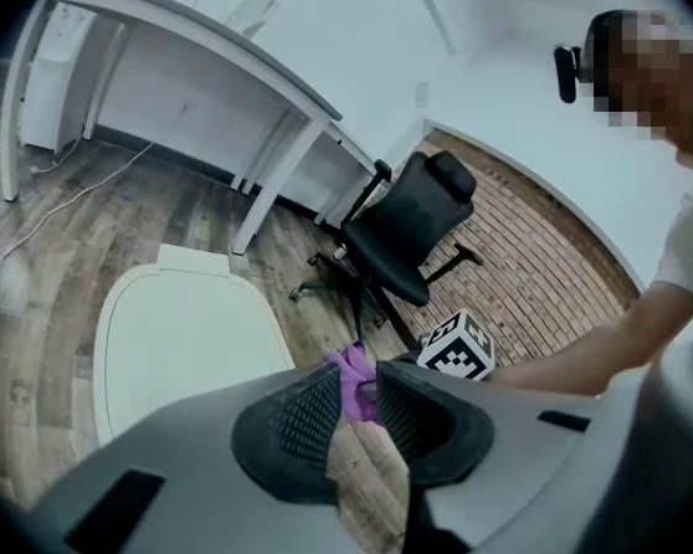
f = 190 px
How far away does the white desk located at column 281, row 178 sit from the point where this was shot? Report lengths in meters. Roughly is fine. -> Depth: 0.66 m.
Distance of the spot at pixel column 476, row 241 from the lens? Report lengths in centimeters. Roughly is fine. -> I'd say 107 cm.
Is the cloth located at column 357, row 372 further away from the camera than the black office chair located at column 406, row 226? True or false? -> false
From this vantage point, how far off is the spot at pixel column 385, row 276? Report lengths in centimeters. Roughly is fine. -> About 73 cm.
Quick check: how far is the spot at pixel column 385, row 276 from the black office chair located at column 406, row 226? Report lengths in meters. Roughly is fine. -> Just about 0.48 m.
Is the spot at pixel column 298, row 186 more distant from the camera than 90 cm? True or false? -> true
